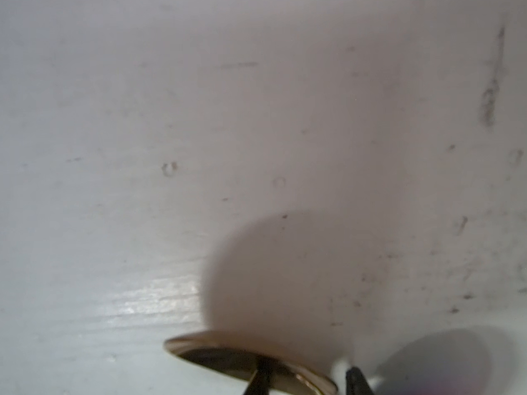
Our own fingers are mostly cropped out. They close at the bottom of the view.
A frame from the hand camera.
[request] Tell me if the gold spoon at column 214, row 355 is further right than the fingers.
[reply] no
